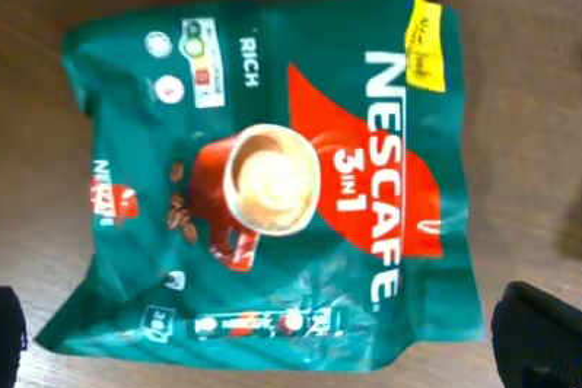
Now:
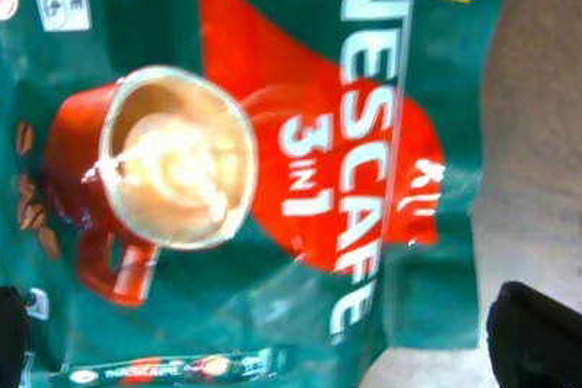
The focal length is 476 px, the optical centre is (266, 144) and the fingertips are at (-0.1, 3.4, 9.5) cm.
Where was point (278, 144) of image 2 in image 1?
[333, 165]
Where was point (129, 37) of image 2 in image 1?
[245, 110]
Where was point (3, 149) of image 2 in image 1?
[161, 180]
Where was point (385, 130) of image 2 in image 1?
[397, 163]
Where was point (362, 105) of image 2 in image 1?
[381, 145]
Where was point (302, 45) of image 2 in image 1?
[344, 110]
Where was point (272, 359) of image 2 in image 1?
[331, 319]
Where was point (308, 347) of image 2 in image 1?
[356, 311]
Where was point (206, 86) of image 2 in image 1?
[291, 133]
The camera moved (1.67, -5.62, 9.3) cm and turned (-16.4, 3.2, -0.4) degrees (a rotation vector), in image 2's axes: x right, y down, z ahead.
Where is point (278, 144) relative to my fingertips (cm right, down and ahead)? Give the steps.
Match in image 1: (333, 165)
Lens distortion: small
Without the rotation = (333, 165) rotated by (16.4, -3.2, 0.4) degrees = (308, 27)
Shift in y = 27 - 144 = -117 px
Pixels from centre = 27 - 144 = -117 px
Depth = (focal length * move down - pixels from centre * move ahead) / shift = (476 * (-5.62) - (-117) * 9.3) / (-117) = (-2675.12 - (-1088.1)) / (-117) = -1587.02 / (-117) = 13.6 cm
Right of the camera = (x - centre x) * depth / focal length = (278 - 266) * 13.6 / 476 = 0.3 cm
Down from the camera = (y - centre y) * depth / focal length = (144 - 144) * 13.6 / 476 = 0.0 cm
From the fingertips = (right, down, depth) - fingertips = (0.3, 0.0, 13.6) - (-0.1, 3.4, 9.5) = (0.4, -3.4, 4.1) cm
Between the fingers? no
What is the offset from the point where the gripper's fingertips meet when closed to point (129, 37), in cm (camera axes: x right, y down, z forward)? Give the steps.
Match in image 1: (245, 110)
Lens distortion: small
Without the rotation = (245, 110) rotated by (16.4, -3.2, 0.4) degrees = (217, -35)
Shift in x = 217 - 129 = 88 px
Pixels from centre = 217 - 266 = -49 px
Depth = (focal length * move right - pixels from centre * move ahead) / shift = (476 * 1.67 - (-49) * 9.3) / 88 = (794.92 - (-455.7)) / 88 = 1250.62 / 88 = 14.2 cm
Right of the camera = (x - centre x) * depth / focal length = (129 - 266) * 14.2 / 476 = -4.1 cm
Down from the camera = (y - centre y) * depth / focal length = (37 - 144) * 14.2 / 476 = -3.2 cm
From the fingertips = (right, down, depth) - fingertips = (-4.1, -3.2, 14.2) - (-0.1, 3.4, 9.5) = (-4.0, -6.6, 4.7) cm
Between the fingers? no
